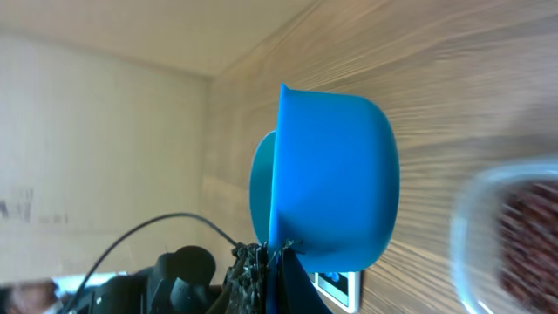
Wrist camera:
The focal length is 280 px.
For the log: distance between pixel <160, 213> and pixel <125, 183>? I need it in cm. Straight line: 17.1 cm.
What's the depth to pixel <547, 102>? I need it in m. Approximately 0.216 m.
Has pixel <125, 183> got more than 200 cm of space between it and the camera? Nope.
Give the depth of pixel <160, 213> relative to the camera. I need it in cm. Its depth is about 109.9 cm.
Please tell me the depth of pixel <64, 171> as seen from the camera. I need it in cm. Roughly 95.8 cm.
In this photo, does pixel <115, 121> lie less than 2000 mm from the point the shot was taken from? Yep.
